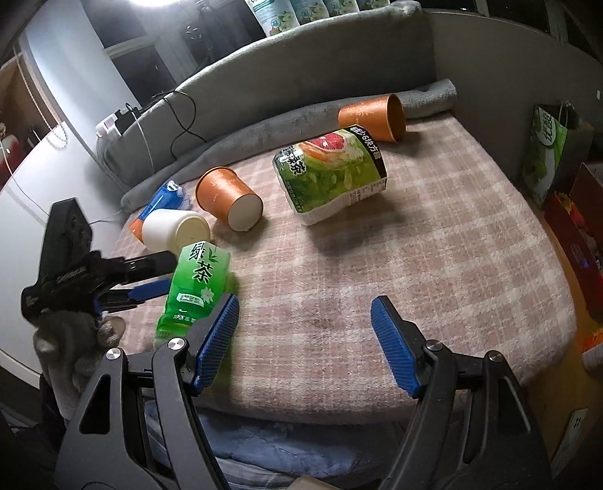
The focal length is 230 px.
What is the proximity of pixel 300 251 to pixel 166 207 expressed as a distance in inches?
10.43

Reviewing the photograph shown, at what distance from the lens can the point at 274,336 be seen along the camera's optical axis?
0.191 meters

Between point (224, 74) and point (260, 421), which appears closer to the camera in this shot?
point (260, 421)

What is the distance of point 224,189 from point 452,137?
12.60 inches

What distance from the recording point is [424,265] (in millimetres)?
179

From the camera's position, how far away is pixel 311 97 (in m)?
0.362

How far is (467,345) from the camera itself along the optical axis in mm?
127

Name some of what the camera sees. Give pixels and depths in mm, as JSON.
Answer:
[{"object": "blanket", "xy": [433, 241], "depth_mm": 188}, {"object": "grapefruit bottle", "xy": [331, 173], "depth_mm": 198}]

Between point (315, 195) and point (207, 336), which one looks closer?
point (207, 336)

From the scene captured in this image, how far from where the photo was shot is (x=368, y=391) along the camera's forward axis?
0.450 feet

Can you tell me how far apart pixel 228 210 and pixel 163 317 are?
139 mm

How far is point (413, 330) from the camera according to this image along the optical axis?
81mm

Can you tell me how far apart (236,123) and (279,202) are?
0.231m

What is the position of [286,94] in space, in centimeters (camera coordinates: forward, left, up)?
(35.9, 3.0, 25.8)

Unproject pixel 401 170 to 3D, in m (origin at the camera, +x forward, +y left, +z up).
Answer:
(0.257, -0.120, 0.082)

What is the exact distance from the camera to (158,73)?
30.18 inches

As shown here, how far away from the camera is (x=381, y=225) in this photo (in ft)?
0.724

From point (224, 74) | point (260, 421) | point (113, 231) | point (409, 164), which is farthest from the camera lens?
point (113, 231)
